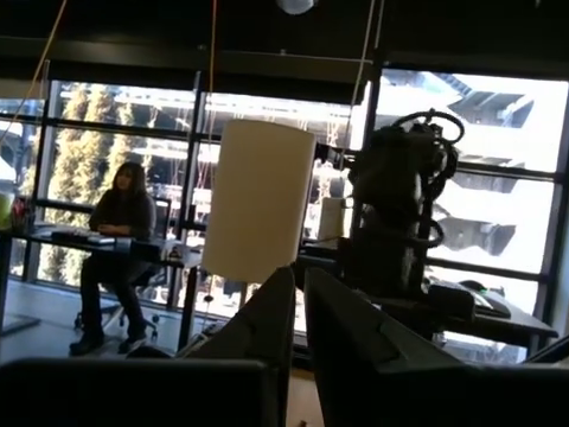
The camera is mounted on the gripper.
The spot at [58, 164] is it farther from camera than the spot at [88, 322]?
(a) Yes
(b) No
a
How far is the spot at [102, 49] from where the picture was taken?
(a) 20.3 feet
(b) 11.3 feet
b
Would the spot at [503, 18] be more than 20 feet from the camera in this shot?
(a) Yes
(b) No
b
